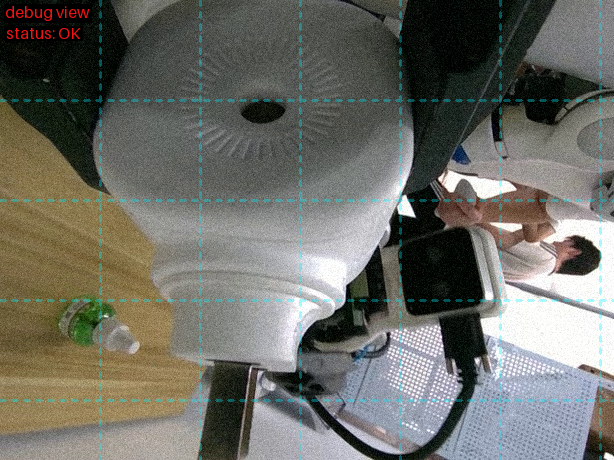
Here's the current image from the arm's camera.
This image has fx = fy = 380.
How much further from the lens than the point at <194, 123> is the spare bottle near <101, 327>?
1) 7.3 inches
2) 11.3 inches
2
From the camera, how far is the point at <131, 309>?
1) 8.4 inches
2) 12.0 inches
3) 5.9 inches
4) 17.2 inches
4
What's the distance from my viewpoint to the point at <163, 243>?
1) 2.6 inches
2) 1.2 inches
1
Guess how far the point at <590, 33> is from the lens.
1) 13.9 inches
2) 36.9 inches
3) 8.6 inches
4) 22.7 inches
3
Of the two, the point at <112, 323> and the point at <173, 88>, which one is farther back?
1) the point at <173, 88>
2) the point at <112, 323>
2
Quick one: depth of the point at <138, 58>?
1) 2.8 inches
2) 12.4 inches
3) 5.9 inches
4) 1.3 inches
1
